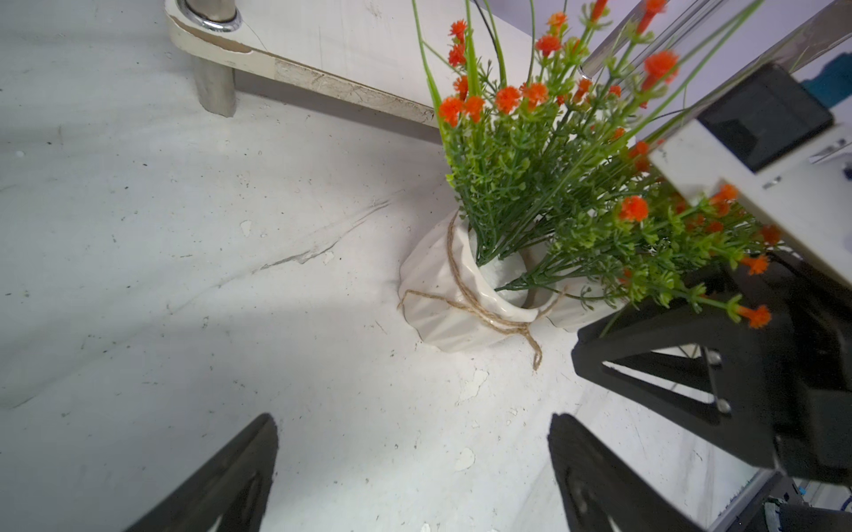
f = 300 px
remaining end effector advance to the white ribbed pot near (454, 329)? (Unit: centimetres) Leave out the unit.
9.3

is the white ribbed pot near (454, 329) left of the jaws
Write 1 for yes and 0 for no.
0

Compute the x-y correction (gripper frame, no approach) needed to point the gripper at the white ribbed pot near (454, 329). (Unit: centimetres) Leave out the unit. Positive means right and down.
2.3, 3.7

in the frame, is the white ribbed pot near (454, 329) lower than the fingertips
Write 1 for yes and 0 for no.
0

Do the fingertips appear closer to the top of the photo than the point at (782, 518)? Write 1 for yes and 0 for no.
1

